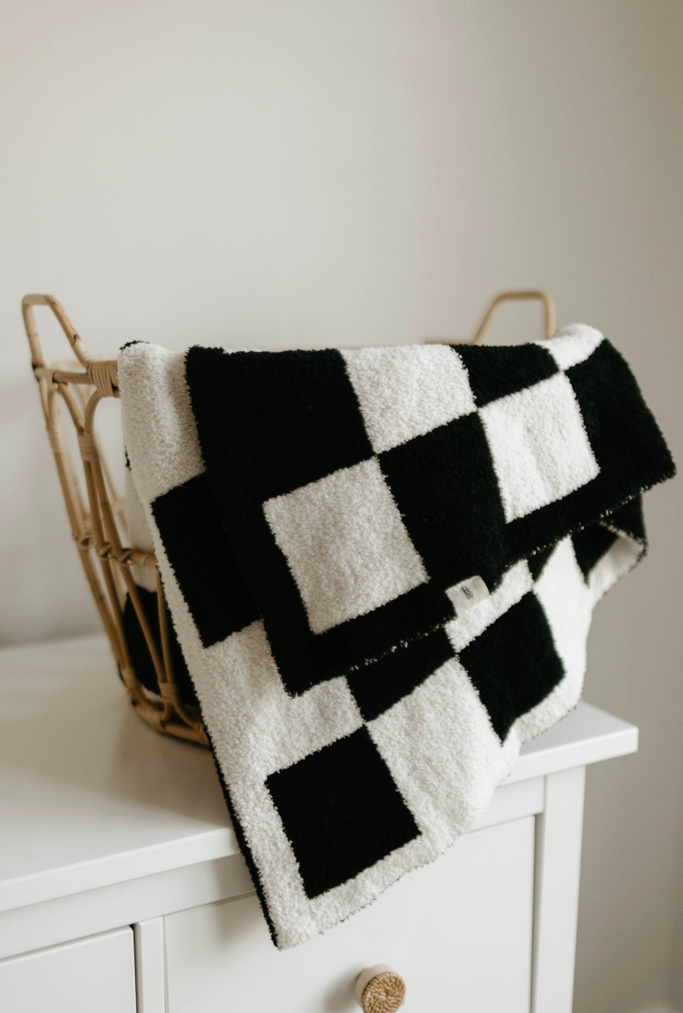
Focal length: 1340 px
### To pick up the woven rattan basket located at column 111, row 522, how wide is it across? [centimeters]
about 38.8cm

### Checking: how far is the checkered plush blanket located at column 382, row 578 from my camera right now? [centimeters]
about 103.3cm

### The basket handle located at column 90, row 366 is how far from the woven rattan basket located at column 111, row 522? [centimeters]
about 14.7cm

